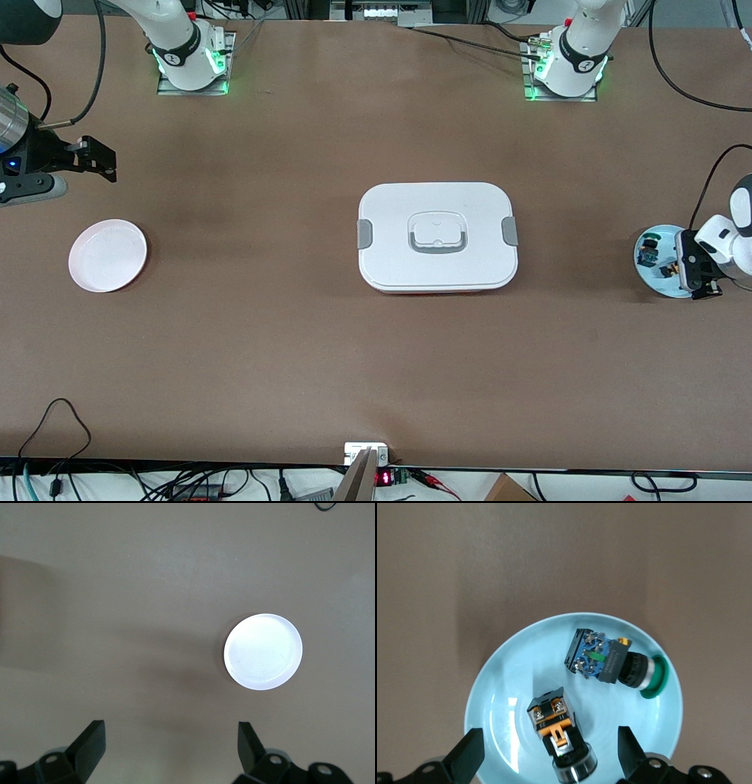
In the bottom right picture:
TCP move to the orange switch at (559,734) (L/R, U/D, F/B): Right by 0.5 centimetres / down by 0.1 centimetres / back by 0.1 centimetres
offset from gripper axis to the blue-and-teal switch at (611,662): Right by 4.4 centimetres / up by 5.0 centimetres
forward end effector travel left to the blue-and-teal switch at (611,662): 1.0 centimetres
